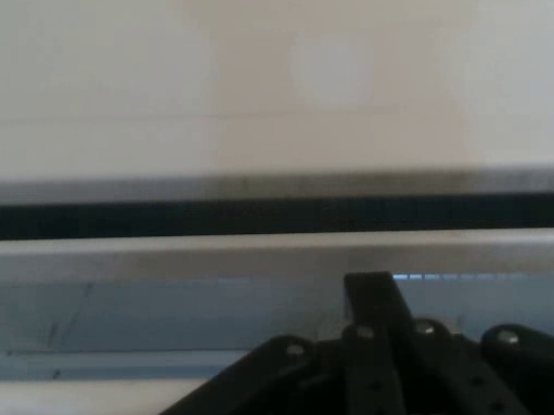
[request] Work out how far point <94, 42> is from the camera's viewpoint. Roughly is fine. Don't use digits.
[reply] twenty-three centimetres
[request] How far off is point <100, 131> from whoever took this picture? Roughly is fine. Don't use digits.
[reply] twenty-one centimetres
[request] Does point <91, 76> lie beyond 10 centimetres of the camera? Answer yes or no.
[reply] yes
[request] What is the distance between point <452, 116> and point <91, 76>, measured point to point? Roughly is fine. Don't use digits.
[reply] twelve centimetres
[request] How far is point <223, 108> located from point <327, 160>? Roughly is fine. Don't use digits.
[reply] four centimetres
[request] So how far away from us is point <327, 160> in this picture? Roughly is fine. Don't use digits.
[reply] twenty centimetres
